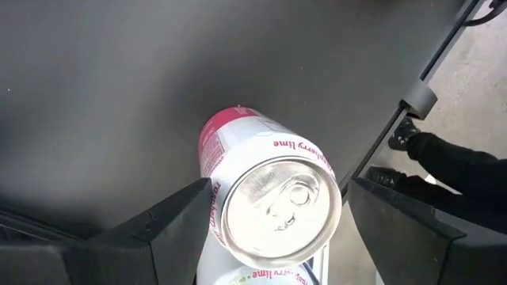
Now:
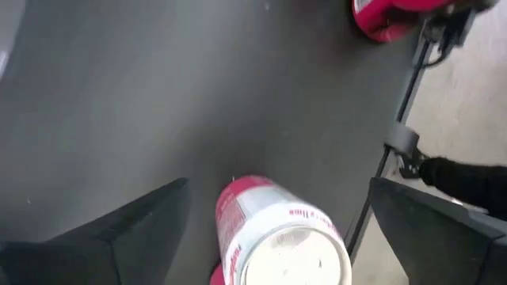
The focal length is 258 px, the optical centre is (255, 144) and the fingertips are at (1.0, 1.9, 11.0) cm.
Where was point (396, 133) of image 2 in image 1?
[416, 91]
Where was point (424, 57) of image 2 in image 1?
[470, 12]
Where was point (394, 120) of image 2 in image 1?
[417, 78]
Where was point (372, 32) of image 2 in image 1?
out of view
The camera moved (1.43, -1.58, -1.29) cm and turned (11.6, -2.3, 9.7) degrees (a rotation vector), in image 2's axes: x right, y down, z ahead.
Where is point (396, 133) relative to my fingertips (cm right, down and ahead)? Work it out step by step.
In image 1: (416, 91)
Lens distortion: small
Corrected for the turn = (416, 91) rotated by (-11.6, 2.3, -9.7) degrees = (418, 116)
Disparity in x = 418 - 396 = 22 px
Pixels from centre = 418 - 255 = 163 px
Depth = (focal length * move right - pixels from centre * move ahead) / disparity = (258 * 1.43 - 163 * (-1.29)) / 22 = (368.94 - (-210.27)) / 22 = 579.21 / 22 = 26.3 cm
Right of the camera = (x - centre x) * depth / focal length = (396 - 255) * 26.3 / 258 = 14.4 cm
Down from the camera = (y - centre y) * depth / focal length = (133 - 144) * 26.3 / 258 = -1.1 cm
Offset = (right, down, depth) - fingertips = (14.4, -1.1, 26.3) - (1.0, 1.9, 11.0) = (13.4, -3.0, 15.3) cm
Between the fingers? no
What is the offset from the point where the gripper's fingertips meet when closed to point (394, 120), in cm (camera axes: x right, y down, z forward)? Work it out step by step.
In image 1: (417, 78)
Lens distortion: small
Corrected for the turn = (417, 78) rotated by (-11.6, 2.3, -9.7) degrees = (416, 104)
Disparity in x = 416 - 394 = 22 px
Pixels from centre = 416 - 255 = 161 px
Depth = (focal length * move right - pixels from centre * move ahead) / disparity = (258 * 1.43 - 161 * (-1.29)) / 22 = (368.94 - (-207.69)) / 22 = 576.63 / 22 = 26.2 cm
Right of the camera: about 14.3 cm
Down from the camera: about -2.5 cm
Offset = (right, down, depth) - fingertips = (14.3, -2.5, 26.2) - (1.0, 1.9, 11.0) = (13.3, -4.4, 15.2) cm
Between the fingers? no
